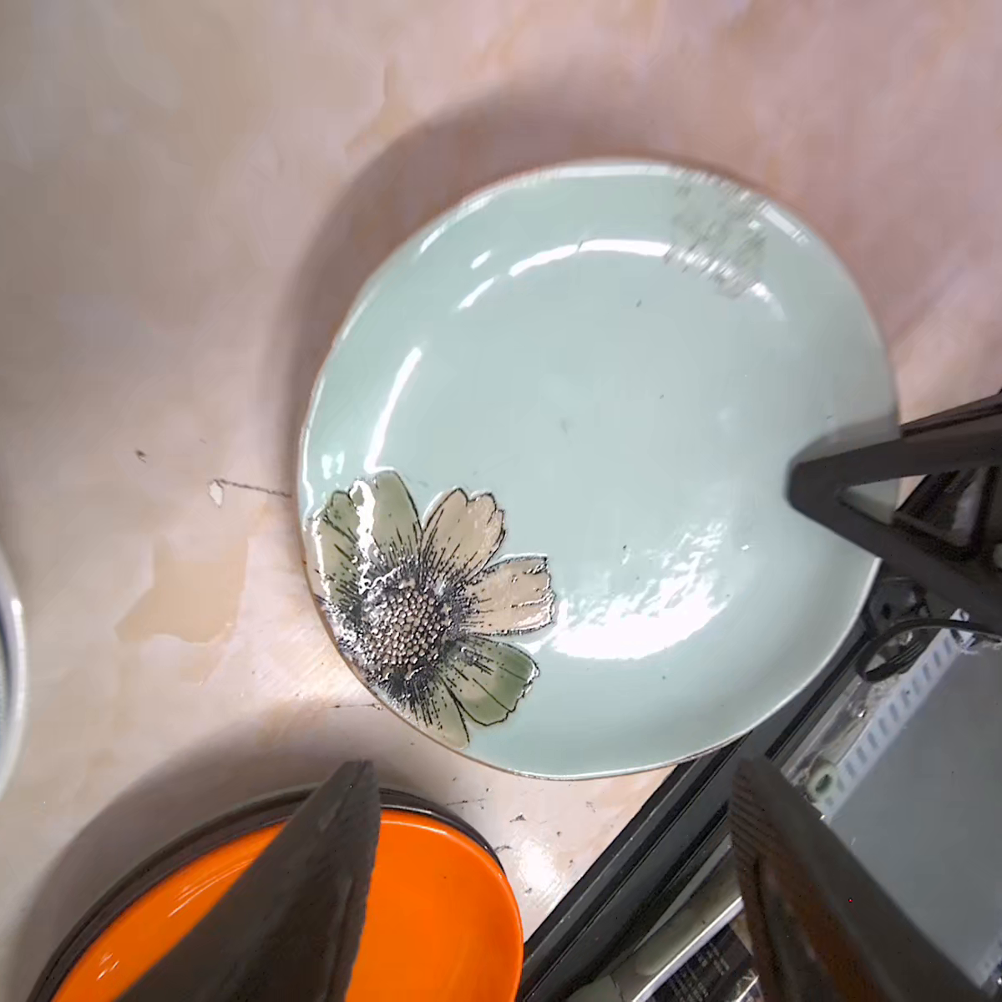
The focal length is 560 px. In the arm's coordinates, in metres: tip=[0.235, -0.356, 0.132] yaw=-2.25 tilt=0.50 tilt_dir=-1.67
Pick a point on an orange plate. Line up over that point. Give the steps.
Orange plate: pixel (442, 930)
Where the gripper would land: (410, 584)
Offset right in the picture ≈ 0.007 m
Offset up in the picture ≈ -0.136 m
Picture right, in the arm's axes = (cos(yaw), sin(yaw)) = (cos(-2.25), sin(-2.25)) = (-0.628, -0.778)
Picture up, in the arm's axes = (-sin(yaw), cos(yaw)) = (0.778, -0.628)
Move = offset right × picture right + offset up × picture up = 0.007 × (-0.628, -0.778) + (-0.136) × (0.778, -0.628) = (-0.110, 0.080) m
Goal = tip + move = (0.235, -0.356) + (-0.110, 0.080) = (0.125, -0.276) m
Distance to move = √((-0.110)² + 0.080²) = 0.136 m
Lined up before moving (within 0.02 m)? 0.136 ≥ 0.02, so no
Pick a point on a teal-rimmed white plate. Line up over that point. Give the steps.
Teal-rimmed white plate: pixel (581, 596)
Where the gripper would land: (410, 584)
Offset right in the picture ≈ 0.061 m
Offset up in the picture ≈ -0.012 m
Picture right, in the arm's axes = (cos(yaw), sin(yaw)) = (cos(-2.25), sin(-2.25)) = (-0.628, -0.778)
Picture up, in the arm's axes = (-sin(yaw), cos(yaw)) = (0.778, -0.628)
Move = offset right × picture right + offset up × picture up = 0.061 × (-0.628, -0.778) + (-0.012) × (0.778, -0.628) = (-0.048, -0.040) m
Goal = tip + move = (0.235, -0.356) + (-0.048, -0.040) = (0.187, -0.396) m
Distance to move = √((-0.048)² + (-0.040)²) = 0.062 m
Lined up before moving (within 0.02 m)? 0.062 ≥ 0.02, so no
